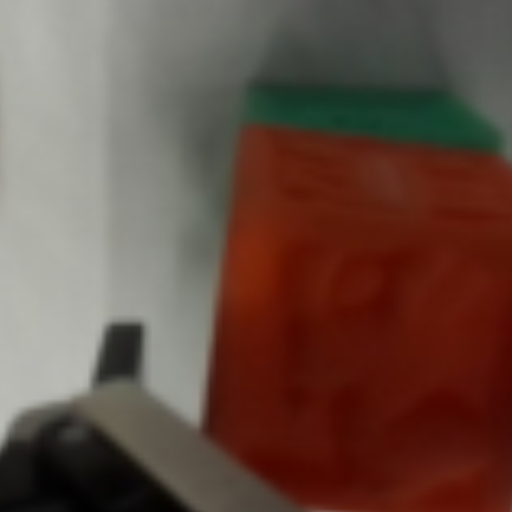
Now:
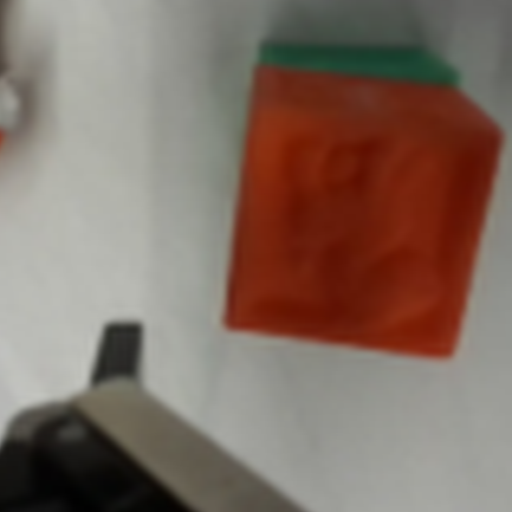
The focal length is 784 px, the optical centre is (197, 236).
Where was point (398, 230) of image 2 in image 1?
[435, 368]
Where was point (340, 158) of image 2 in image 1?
[357, 274]
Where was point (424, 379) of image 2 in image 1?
hidden
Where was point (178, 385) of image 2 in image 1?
hidden
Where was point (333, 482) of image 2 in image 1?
out of view
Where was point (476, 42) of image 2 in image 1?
[511, 87]
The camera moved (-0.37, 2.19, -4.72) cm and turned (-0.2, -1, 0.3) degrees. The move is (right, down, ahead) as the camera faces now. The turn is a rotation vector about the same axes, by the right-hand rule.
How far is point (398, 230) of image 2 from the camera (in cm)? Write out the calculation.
Match in image 1: (435, 368)
Lens distortion: small
With the camera's turn undone = (435, 368) rotated by (0.2, 1, -0.3) degrees = (451, 365)
Disparity in y = 365 − 230 = 135 px
Pixels from centre = 365 − 236 = 129 px
Depth = (focal length × move down − pixels from centre × move ahead) ÷ disparity = (784 × 2.19 − 129 × (-4.72)) ÷ 135 = (1716.96 − (-608.88)) ÷ 135 = 2325.84 ÷ 135 = 17.2 cm
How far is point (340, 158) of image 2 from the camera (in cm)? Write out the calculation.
Match in image 1: (357, 274)
Lens distortion: small
With the camera's turn undone = (357, 274) rotated by (0.2, 1, -0.3) degrees = (371, 271)
Disparity in y = 271 − 158 = 113 px
Pixels from centre = 271 − 236 = 35 px
Depth = (focal length × move down − pixels from centre × move ahead) ÷ disparity = (784 × 2.19 − 35 × (-4.72)) ÷ 113 = (1716.96 − (-165.2)) ÷ 113 = 1882.16 ÷ 113 = 16.7 cm
